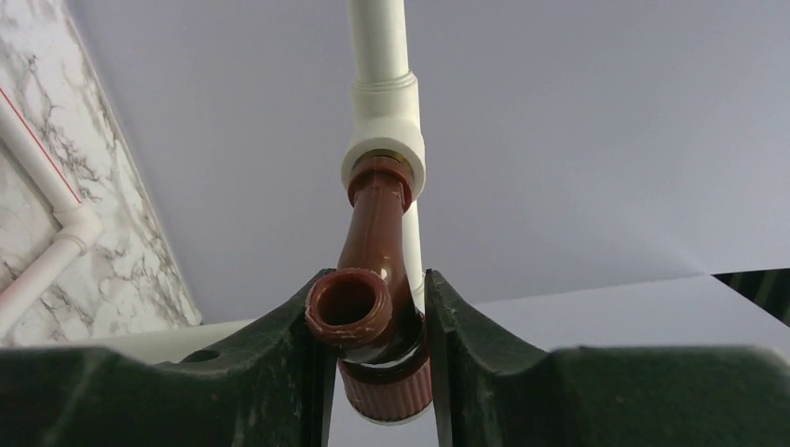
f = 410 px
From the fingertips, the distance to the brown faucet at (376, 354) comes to 4.5 centimetres.
